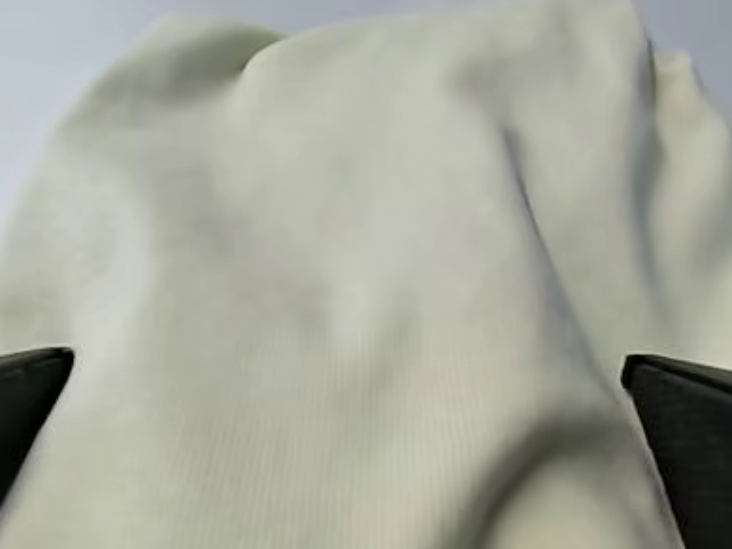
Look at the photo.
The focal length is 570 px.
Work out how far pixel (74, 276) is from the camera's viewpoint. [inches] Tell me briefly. The z-distance from the camera to pixel (74, 276) is 4.2 inches.
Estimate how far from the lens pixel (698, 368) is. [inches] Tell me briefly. The depth of pixel (698, 368) is 3.3 inches.
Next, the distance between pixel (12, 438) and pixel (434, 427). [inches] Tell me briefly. Going straight from pixel (12, 438) to pixel (434, 427) covers 2.4 inches.
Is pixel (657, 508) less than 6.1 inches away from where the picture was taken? Yes.
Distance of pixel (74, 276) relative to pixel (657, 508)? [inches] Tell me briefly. Between pixel (657, 508) and pixel (74, 276), the distance is 4.1 inches.
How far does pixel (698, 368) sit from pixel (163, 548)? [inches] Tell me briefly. The direct distance between pixel (163, 548) and pixel (698, 368) works out to 3.1 inches.
